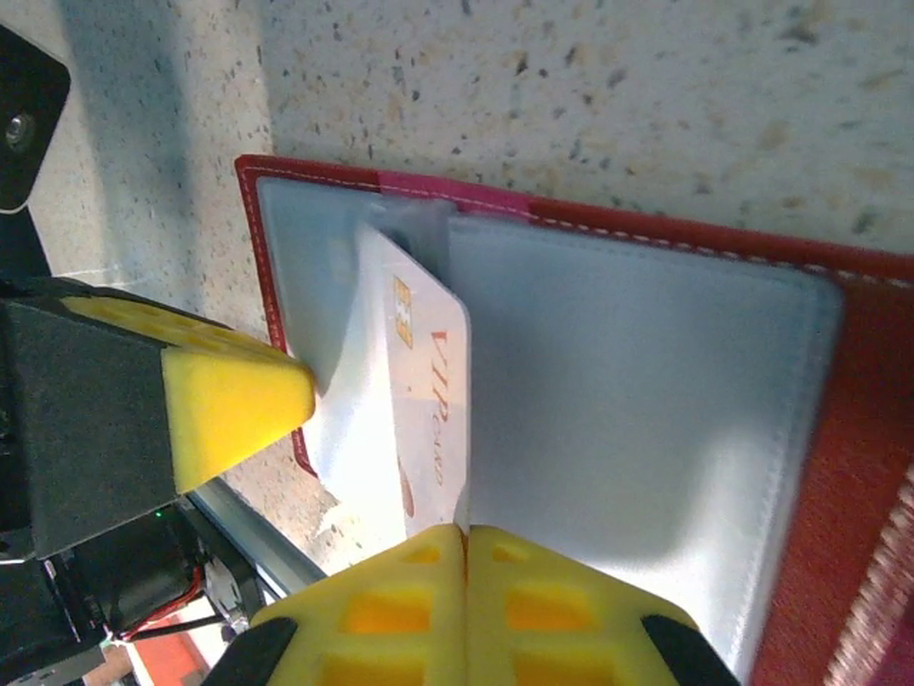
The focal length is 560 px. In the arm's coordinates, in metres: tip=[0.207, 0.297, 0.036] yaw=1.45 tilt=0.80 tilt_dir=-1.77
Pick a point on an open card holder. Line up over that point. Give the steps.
Open card holder: pixel (857, 472)
Spot straight below the gripper: (551, 495)
Error right in the picture: about 0.044 m
Error up in the picture: about 0.027 m
Picture right, in the arm's axes = (cos(yaw), sin(yaw)) = (cos(1.45), sin(1.45)) = (0.121, 0.993)
Picture up, in the arm's axes = (-sin(yaw), cos(yaw)) = (-0.993, 0.121)
Move = error right * picture right + error up * picture up = 0.044 * (0.121, 0.993) + 0.027 * (-0.993, 0.121) = (-0.021, 0.047) m
Goal = tip + move = (0.207, 0.297) + (-0.021, 0.047) = (0.186, 0.344) m
Length of the move = sqrt((-0.021)^2 + 0.047^2) = 0.051 m
Lined up to begin with (within 0.02 m)? 0.051 >= 0.02, so no
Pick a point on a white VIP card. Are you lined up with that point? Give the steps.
White VIP card: pixel (426, 386)
Spot straight below the gripper: (551, 495)
Error right in the picture: about -0.025 m
Error up in the picture: about 0.018 m
Picture right, in the arm's axes = (cos(yaw), sin(yaw)) = (cos(1.45), sin(1.45)) = (0.121, 0.993)
Picture up, in the arm's axes = (-sin(yaw), cos(yaw)) = (-0.993, 0.121)
Move = error right * picture right + error up * picture up = -0.025 * (0.121, 0.993) + 0.018 * (-0.993, 0.121) = (-0.021, -0.023) m
Goal = tip + move = (0.207, 0.297) + (-0.021, -0.023) = (0.186, 0.274) m
Length of the move = sqrt((-0.021)^2 + (-0.023)^2) = 0.031 m
Lined up (within 0.02 m)? 0.031 >= 0.02, so no
